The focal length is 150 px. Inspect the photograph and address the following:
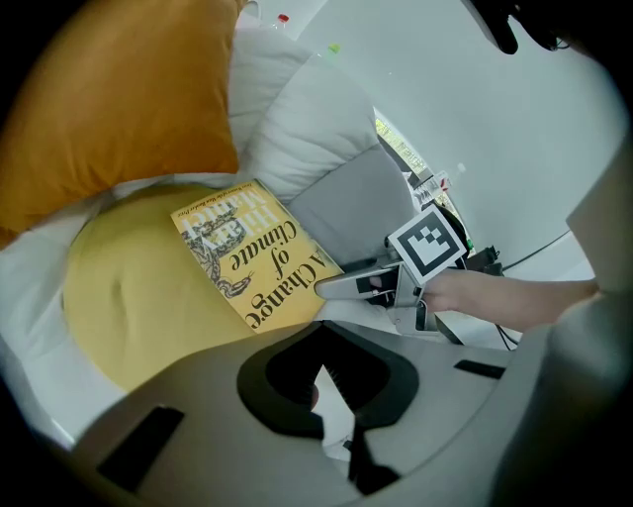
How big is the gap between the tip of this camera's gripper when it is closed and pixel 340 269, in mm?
155

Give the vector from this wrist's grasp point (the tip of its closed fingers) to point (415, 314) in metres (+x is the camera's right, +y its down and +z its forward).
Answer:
(0.114, 0.026, 0.052)

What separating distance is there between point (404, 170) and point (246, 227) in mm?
730

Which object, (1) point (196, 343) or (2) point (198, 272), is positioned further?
(2) point (198, 272)

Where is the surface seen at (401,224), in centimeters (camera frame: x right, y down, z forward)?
(17.1, -5.7, 28.5)

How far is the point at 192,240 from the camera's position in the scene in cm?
16.0

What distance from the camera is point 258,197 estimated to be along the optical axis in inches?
9.28

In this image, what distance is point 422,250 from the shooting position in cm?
13.8

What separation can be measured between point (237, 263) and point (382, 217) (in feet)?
0.858

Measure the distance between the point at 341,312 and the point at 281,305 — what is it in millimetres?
93

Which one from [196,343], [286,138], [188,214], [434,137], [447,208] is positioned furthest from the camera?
[447,208]

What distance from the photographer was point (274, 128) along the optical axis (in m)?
0.215

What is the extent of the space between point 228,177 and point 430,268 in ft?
1.119

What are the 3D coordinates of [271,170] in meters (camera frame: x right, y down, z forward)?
(-0.088, -0.151, 0.251)

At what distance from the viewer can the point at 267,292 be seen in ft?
0.602

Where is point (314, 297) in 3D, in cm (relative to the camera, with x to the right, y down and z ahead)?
(-0.7, 6.7, 21.1)

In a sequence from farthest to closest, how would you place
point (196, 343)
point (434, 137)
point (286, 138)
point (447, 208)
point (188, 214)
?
point (447, 208)
point (434, 137)
point (286, 138)
point (188, 214)
point (196, 343)

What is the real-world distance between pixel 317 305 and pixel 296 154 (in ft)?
0.843

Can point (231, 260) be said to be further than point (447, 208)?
No

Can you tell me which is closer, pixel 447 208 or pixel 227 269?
pixel 227 269

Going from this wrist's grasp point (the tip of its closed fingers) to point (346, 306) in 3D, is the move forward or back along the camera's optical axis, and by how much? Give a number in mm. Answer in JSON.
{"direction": "forward", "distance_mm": 116}

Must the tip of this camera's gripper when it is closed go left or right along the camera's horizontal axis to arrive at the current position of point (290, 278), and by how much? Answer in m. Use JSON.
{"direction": "left", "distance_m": 0.048}

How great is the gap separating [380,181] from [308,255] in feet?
0.682

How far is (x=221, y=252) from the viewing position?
0.571 ft

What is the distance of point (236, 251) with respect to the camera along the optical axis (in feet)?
0.606

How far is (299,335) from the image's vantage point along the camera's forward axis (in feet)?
0.275

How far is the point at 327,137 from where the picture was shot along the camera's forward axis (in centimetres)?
23.2
